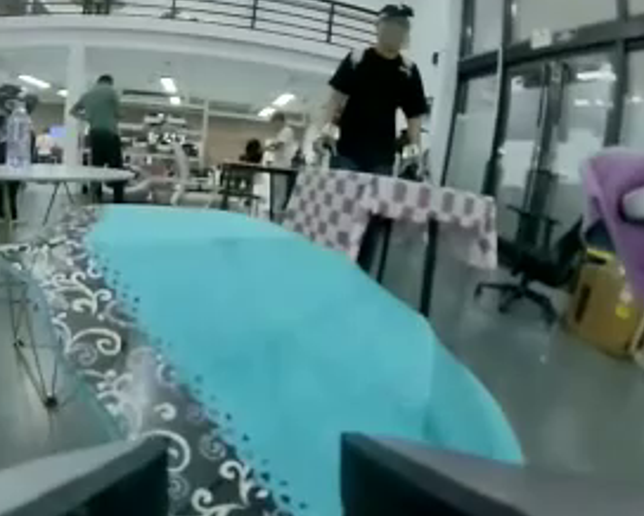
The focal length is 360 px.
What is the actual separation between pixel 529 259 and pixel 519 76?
2945 millimetres

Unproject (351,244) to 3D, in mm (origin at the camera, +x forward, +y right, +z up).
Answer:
(1374, 114, 50)

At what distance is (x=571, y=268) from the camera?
2.52m

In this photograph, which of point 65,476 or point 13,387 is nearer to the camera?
point 65,476

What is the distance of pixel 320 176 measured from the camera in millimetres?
1733

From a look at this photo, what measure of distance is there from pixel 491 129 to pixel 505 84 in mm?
619

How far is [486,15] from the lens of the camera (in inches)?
179.93

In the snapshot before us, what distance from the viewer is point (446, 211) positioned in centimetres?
155.6

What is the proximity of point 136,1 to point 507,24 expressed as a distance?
5402 millimetres

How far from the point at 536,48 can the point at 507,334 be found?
359.2 centimetres

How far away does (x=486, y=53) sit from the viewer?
450.5cm

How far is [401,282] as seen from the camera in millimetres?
2773

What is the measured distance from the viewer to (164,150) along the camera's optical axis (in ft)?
15.97

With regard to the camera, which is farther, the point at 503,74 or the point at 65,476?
the point at 503,74

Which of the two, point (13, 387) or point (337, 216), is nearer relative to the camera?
point (13, 387)

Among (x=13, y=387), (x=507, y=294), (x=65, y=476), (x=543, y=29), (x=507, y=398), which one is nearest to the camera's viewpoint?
(x=65, y=476)

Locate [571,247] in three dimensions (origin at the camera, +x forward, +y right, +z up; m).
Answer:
(2.381, 1.779, 0.078)

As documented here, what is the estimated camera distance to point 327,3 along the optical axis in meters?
5.20

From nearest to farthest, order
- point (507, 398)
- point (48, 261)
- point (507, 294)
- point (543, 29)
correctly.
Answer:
1. point (48, 261)
2. point (507, 398)
3. point (507, 294)
4. point (543, 29)

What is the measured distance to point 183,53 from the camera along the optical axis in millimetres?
4616

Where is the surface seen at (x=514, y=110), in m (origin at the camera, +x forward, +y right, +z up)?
(4.294, 2.515, 1.860)

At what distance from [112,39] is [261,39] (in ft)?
7.31

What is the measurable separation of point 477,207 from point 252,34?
4715 millimetres
